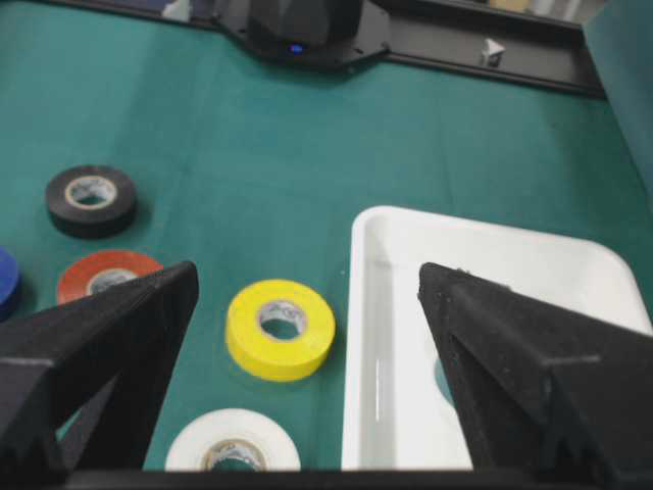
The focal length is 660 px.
In camera coordinates, pixel (193, 126) has a depth of 59.8 centimetres.
The estimated distance from pixel (514, 459) to pixel (67, 47) is 64.9 centimetres.
Pixel (302, 429) lies at a distance from pixel (257, 83) of about 38.4 centimetres.
Of pixel (302, 429) and pixel (299, 161), nearest the camera position is pixel (302, 429).
The distance from the camera to pixel (524, 357) is 9.4 centimetres.
Going straight from pixel (524, 357) to pixel (299, 161) covers 50.9 centimetres.
The distance from the camera to pixel (514, 459) is 11.5 centimetres.
